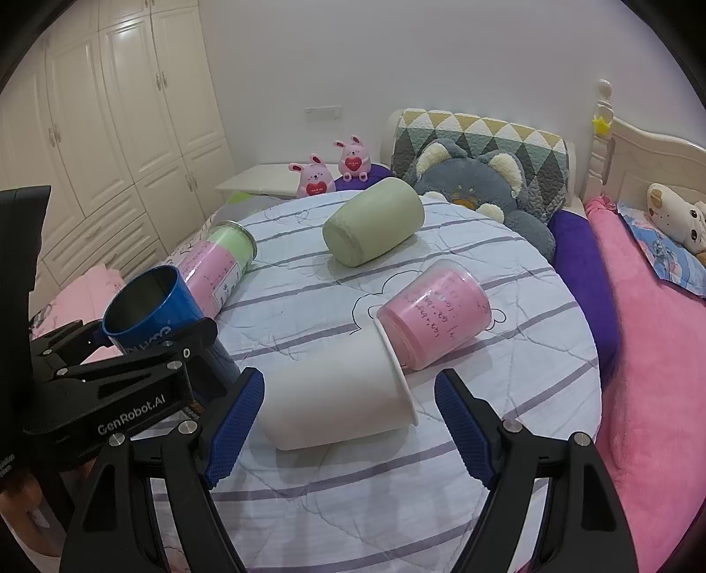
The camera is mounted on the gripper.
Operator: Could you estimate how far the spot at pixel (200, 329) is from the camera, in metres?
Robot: 0.145 m
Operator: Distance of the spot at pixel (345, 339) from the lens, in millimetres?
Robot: 163 mm
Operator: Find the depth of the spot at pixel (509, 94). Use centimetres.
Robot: 66.5 cm
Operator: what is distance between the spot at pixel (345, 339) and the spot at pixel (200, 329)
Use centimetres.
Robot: 8.9 cm
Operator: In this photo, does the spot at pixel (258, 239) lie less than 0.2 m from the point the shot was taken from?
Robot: No
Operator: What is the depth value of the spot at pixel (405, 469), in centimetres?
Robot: 14.9 cm
